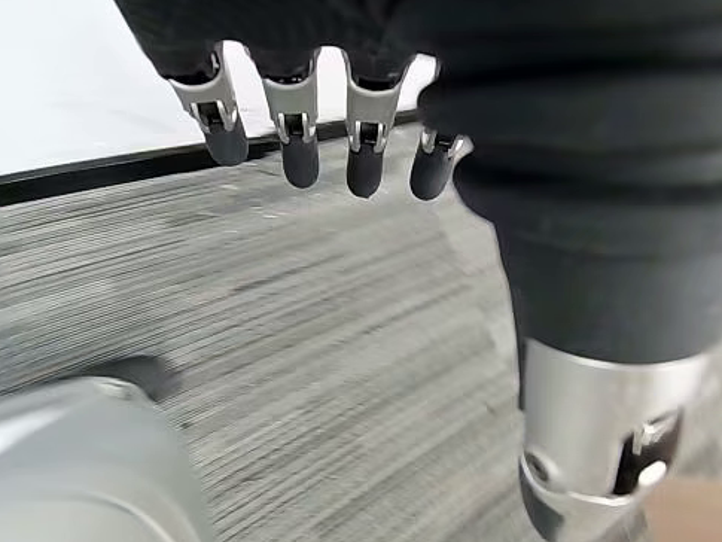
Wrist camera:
<question>Give me the depth of the surface at (x=515, y=515).</question>
<answer>about 71.4 cm</answer>
<question>Taking depth into account, what's the distance between the surface at (x=192, y=265) and the surface at (x=305, y=183)?</question>
<answer>about 42.1 cm</answer>
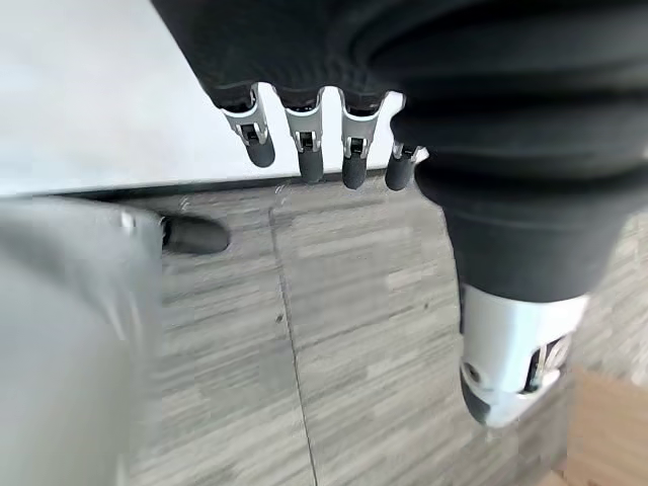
<question>Give me the depth of the surface at (x=284, y=262).</question>
<answer>about 60.9 cm</answer>
<question>Taking depth into account, what's the distance between the surface at (x=448, y=306) and the surface at (x=530, y=326)?</question>
<answer>about 81.0 cm</answer>
